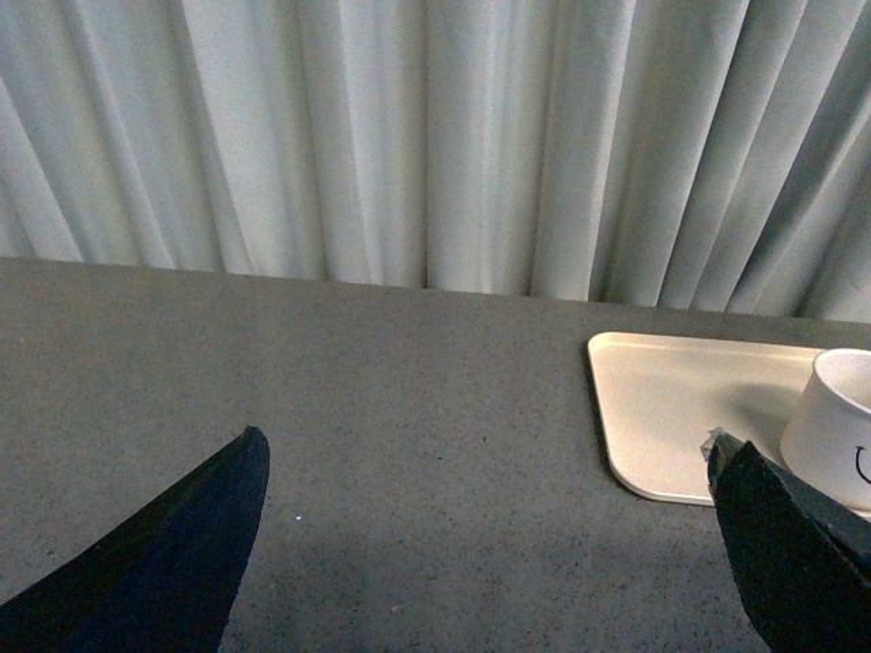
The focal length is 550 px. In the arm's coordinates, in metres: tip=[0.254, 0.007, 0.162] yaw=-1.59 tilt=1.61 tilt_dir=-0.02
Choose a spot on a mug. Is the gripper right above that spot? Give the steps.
Mug: pixel (826, 436)
Going straight down, the gripper lands: below the image
Offset right in the image ≈ 0.263 m
Offset up in the image ≈ 0.211 m
Image right, in the arm's axes = (cos(yaw), sin(yaw)) = (cos(-1.59), sin(-1.59)) = (-0.019, -1.000)
Image up, in the arm's axes = (-sin(yaw), cos(yaw)) = (1.000, -0.019)
Move = offset right × image right + offset up × image up = 0.263 × (-0.019, -1.000) + 0.211 × (1.000, -0.019) = (0.206, -0.267) m
New position = tip + move = (0.254, 0.007) + (0.206, -0.267) = (0.460, -0.260) m
Distance to move = √(0.206² + (-0.267)²) = 0.337 m
Lined up (within 0.02 m)? 0.337 ≥ 0.02, so no
